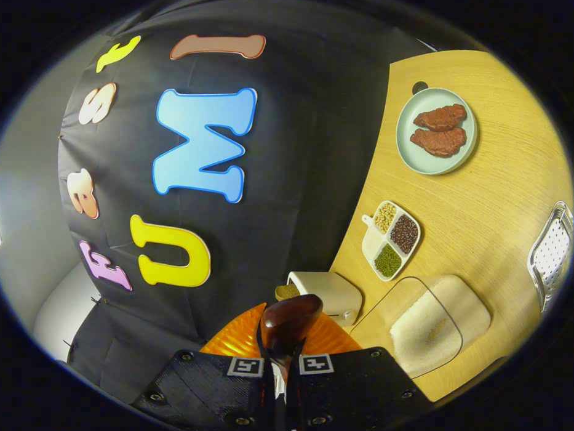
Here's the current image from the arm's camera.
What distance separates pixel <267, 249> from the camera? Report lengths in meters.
Approx. 0.583 meters
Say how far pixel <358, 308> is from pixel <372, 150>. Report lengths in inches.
Approx. 18.1 inches
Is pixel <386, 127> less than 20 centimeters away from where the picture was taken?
No
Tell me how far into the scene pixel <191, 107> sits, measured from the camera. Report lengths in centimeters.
Approx. 40.6 centimeters
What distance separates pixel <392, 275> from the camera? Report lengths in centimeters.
Approx. 33.4 centimeters
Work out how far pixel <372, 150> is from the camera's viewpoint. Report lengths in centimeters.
Approx. 48.0 centimeters
